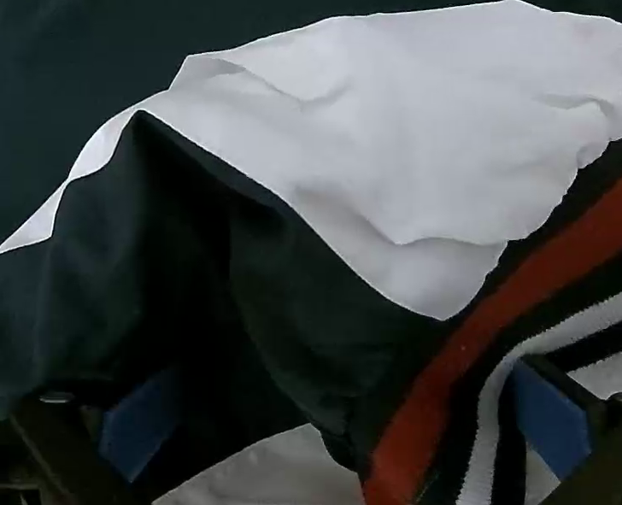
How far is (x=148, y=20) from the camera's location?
6.82 inches

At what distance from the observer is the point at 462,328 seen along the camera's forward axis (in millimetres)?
124

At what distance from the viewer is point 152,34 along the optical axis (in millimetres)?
172

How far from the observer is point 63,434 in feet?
0.283

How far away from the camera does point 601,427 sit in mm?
88
